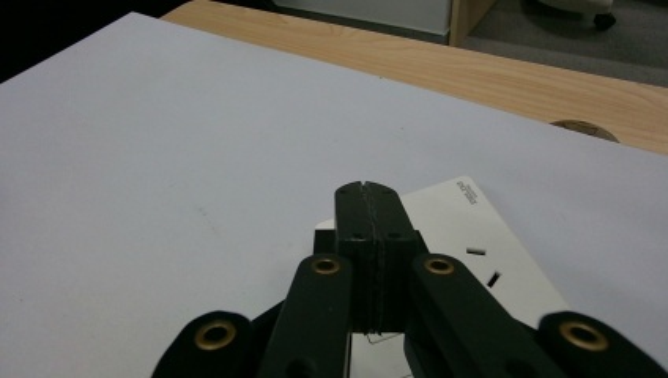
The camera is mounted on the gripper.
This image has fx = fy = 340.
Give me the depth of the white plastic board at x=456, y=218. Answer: about 0.159 metres
